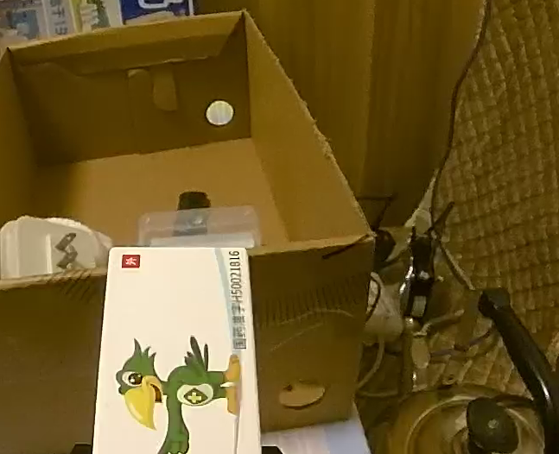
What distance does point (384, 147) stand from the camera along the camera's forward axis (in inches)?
43.21

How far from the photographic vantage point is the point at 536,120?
796 mm

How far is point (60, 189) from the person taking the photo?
0.56 m

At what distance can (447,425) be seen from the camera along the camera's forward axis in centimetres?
51.6

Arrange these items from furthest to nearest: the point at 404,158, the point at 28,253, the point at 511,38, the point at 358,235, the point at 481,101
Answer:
the point at 404,158, the point at 481,101, the point at 511,38, the point at 28,253, the point at 358,235

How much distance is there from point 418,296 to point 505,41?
375 millimetres

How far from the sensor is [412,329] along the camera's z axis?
2.739 feet

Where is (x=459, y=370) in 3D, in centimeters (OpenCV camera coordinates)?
(24.1, 18.3, 82.0)

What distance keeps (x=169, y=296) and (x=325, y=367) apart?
0.19 meters

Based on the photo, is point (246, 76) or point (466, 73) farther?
point (466, 73)

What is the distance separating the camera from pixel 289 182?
46.7 cm

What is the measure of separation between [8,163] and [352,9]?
628 mm

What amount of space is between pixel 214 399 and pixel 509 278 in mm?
804

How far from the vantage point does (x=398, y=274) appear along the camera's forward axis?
2.894 ft

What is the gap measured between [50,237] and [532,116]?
2.155 ft

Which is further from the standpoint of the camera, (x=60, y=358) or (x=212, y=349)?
(x=60, y=358)

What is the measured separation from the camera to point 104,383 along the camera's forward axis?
0.13m

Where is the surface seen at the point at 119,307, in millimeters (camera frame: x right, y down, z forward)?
(-37, 19, 147)

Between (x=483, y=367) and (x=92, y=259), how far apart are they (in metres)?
0.60

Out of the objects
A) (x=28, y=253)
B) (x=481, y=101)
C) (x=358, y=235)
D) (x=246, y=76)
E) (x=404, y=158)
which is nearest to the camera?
(x=358, y=235)

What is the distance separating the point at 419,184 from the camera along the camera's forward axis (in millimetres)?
1168

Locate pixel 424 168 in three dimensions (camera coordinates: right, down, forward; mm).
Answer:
(264, -108, 1152)

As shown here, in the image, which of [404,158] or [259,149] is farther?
[404,158]
